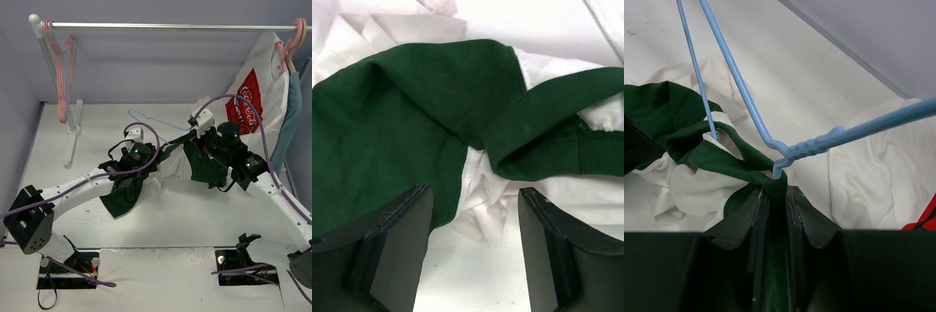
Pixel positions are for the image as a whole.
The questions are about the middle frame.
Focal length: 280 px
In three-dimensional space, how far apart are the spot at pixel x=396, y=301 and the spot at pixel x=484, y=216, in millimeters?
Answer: 160
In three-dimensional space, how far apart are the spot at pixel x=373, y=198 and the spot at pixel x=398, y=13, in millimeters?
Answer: 172
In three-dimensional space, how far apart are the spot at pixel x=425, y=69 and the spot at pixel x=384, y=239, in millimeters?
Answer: 124
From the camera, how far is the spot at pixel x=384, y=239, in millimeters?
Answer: 85
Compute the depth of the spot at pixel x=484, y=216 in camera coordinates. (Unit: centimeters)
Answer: 25.1
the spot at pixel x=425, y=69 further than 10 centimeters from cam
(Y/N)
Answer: Y
